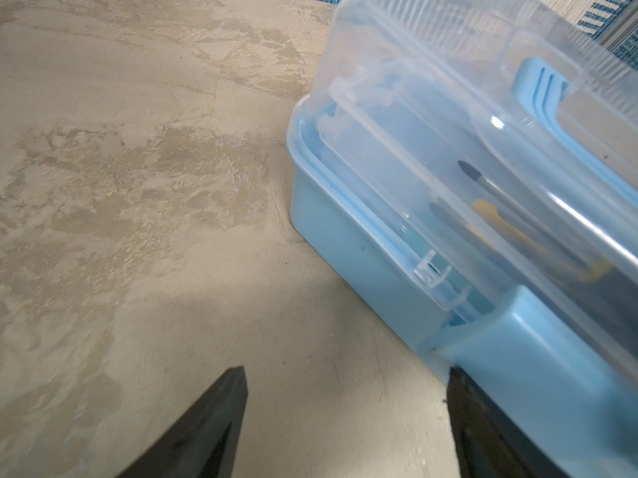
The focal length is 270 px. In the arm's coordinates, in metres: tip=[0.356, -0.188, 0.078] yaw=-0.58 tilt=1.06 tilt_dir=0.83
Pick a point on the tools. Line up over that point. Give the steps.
Tools: at (494, 187)
Spot straight below the gripper: (311, 396)
Gap right in the image ~ 0.038 m
Gap up in the image ~ 0.051 m
Image right, in the arm's axes = (cos(yaw), sin(yaw)) = (cos(-0.58), sin(-0.58)) = (0.836, -0.548)
Image up, in the arm's axes = (-sin(yaw), cos(yaw)) = (0.548, 0.836)
Move = gap right * image right + gap up * image up = 0.038 * (0.836, -0.548) + 0.051 * (0.548, 0.836) = (0.060, 0.022) m
Goal = tip + move = (0.356, -0.188) + (0.060, 0.022) = (0.416, -0.166) m
Length of the move = sqrt(0.060**2 + 0.022**2) = 0.064 m
Lined up before moving (within 0.02 m)? 0.064 >= 0.02, so no
